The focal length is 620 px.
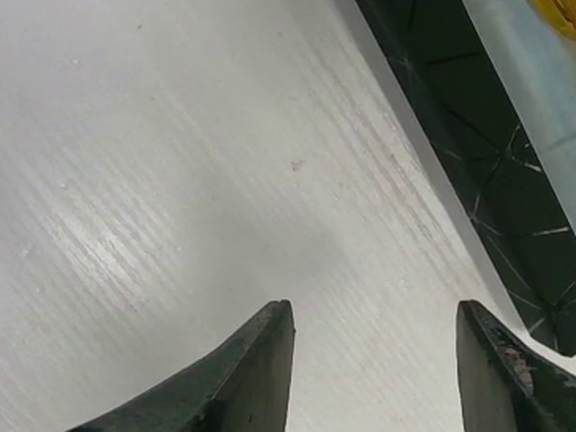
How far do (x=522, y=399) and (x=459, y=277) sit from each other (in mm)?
126

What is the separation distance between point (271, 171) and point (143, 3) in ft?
0.193

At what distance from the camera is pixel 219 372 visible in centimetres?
10.0

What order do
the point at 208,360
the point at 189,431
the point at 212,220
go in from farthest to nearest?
the point at 212,220, the point at 208,360, the point at 189,431

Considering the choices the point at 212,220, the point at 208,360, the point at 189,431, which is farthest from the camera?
the point at 212,220

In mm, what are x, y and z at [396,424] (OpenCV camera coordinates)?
(38, 73, 211)

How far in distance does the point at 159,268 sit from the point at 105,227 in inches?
0.76

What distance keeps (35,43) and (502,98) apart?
0.129 m

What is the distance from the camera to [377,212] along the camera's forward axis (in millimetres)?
198

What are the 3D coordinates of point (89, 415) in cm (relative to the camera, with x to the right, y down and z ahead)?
(-6.0, 6.1, 19.8)

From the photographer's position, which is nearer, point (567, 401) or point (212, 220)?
point (567, 401)

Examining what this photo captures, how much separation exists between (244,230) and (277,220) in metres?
0.011

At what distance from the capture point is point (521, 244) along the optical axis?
17.9cm

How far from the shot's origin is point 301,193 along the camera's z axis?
0.639 feet

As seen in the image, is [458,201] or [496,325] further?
[458,201]

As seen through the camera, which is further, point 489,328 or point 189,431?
point 489,328

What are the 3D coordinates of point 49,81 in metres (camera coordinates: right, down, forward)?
(-0.065, -0.037, 0.183)

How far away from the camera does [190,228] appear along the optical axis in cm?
19.3

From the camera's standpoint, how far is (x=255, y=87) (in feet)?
0.619

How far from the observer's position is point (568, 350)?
187 mm

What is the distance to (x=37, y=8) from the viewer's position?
0.179 meters

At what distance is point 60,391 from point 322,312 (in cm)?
8.2

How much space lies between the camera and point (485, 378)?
0.101m
